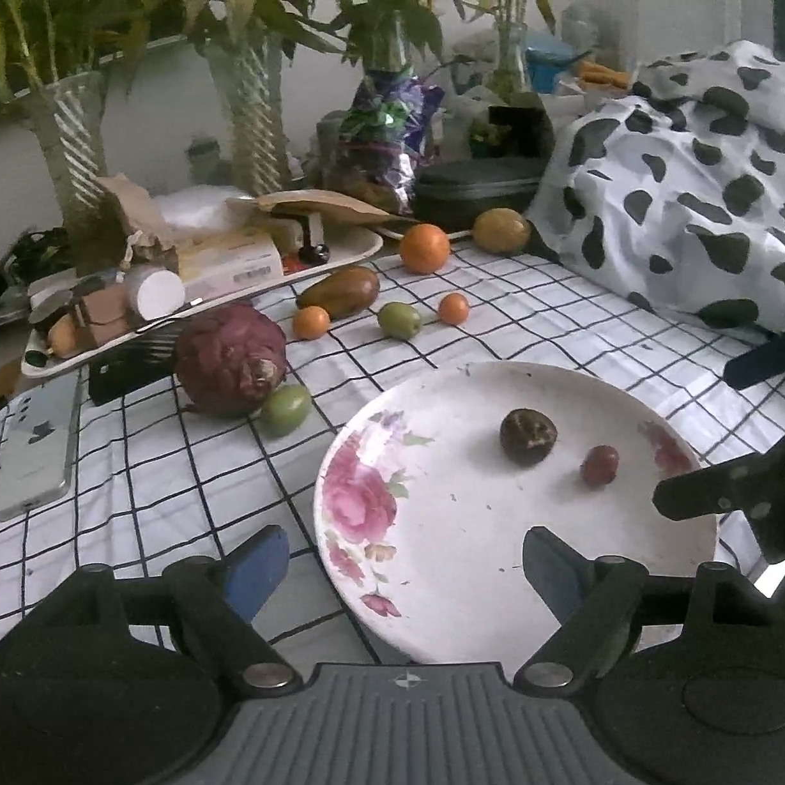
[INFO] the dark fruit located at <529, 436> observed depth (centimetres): 26
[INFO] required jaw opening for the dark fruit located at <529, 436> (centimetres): 3
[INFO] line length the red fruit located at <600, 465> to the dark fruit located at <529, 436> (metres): 0.04
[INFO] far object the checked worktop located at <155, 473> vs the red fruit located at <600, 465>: checked worktop
